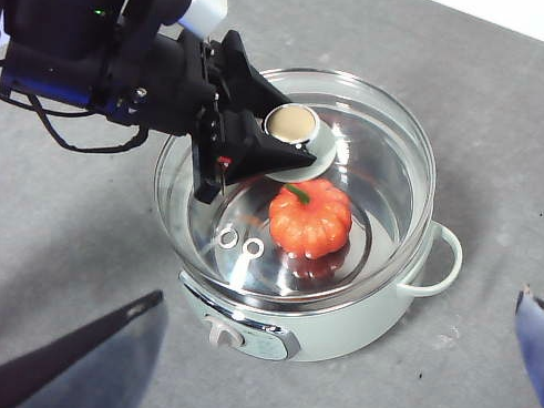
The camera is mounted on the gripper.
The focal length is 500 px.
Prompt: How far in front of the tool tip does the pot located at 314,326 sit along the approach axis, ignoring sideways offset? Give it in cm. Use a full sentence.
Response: To be level with the pot located at 314,326, the gripper must still advance 21.9cm.

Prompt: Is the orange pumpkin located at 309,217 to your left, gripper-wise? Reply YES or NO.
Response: YES.

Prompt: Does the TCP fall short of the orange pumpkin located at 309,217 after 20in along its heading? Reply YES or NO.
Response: NO.

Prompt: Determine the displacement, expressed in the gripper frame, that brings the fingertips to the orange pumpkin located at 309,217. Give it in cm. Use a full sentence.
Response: In the end effector's own frame, reaching the orange pumpkin located at 309,217 takes a move of 3.0cm left, 10.2cm down and 30.9cm forward.

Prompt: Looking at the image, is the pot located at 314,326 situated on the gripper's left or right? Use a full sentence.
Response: From the hand's current position, the pot located at 314,326 is to the left.

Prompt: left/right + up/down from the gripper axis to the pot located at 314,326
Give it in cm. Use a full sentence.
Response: Aligning the claw with the pot located at 314,326 in the gripper frame takes 2.3cm left and 15.8cm down.

